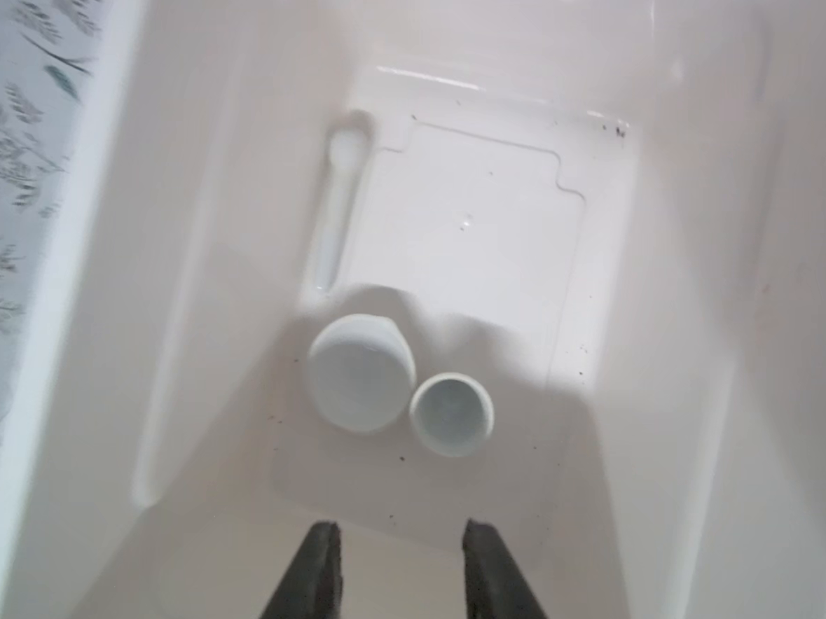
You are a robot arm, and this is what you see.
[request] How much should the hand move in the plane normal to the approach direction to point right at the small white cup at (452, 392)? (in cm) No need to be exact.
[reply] Shift 3 centimetres to the right and 8 centimetres down.
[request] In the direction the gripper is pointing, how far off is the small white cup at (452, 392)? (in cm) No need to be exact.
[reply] Estimated 15 centimetres.
